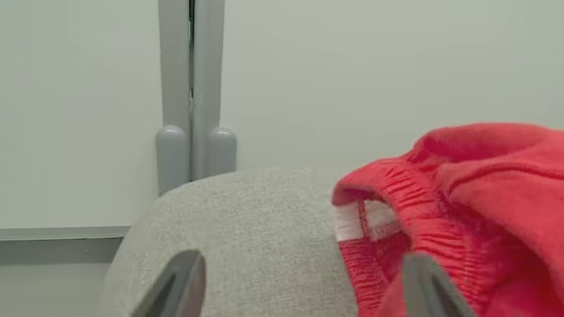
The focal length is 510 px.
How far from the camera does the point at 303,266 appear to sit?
9.78 inches

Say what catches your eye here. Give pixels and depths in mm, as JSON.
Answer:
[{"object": "seat", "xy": [233, 268], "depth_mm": 252}]

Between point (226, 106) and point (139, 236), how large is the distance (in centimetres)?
36.9

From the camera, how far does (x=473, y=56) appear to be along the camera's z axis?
0.695m

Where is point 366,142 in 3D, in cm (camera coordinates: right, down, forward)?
(12.0, -2.1, 72.7)

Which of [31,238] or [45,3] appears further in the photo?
[31,238]

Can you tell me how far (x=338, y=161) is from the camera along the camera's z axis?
0.731 m

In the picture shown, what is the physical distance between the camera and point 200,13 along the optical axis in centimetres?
61.6

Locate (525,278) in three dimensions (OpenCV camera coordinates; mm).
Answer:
(64, 32, 129)

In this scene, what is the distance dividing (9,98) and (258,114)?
305 millimetres

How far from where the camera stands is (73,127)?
650mm

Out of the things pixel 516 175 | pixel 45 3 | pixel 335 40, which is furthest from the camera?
pixel 335 40

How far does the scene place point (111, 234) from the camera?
72.7 centimetres

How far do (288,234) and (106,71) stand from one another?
438 mm

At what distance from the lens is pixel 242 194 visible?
1.059 feet

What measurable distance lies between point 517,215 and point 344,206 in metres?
0.130

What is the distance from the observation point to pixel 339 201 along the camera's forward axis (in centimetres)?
24.8

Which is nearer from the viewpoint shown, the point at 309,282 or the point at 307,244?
the point at 309,282
